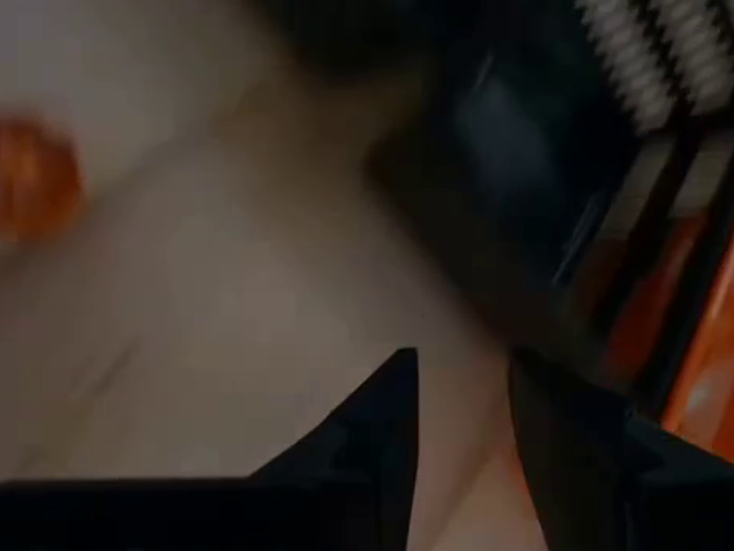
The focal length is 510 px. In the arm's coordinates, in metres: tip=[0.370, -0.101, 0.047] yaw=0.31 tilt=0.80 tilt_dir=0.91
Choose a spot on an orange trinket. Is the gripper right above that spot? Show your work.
Orange trinket: pixel (3, 169)
Spot straight below the gripper: (346, 353)
Gap right in the image ≈ -0.079 m
Gap up in the image ≈ 0.039 m
Image right, in the arm's axes = (cos(yaw), sin(yaw)) = (cos(0.31), sin(0.31)) = (0.952, 0.305)
Image up, in the arm's axes = (-sin(yaw), cos(yaw)) = (-0.305, 0.952)
Move = gap right × image right + gap up × image up = -0.079 × (0.952, 0.305) + 0.039 × (-0.305, 0.952) = (-0.087, 0.013) m
New position = tip + move = (0.370, -0.101) + (-0.087, 0.013) = (0.283, -0.088) m
Length of the move = √((-0.087)² + 0.013²) = 0.088 m
Lined up (within 0.02 m)? 0.088 ≥ 0.02, so no
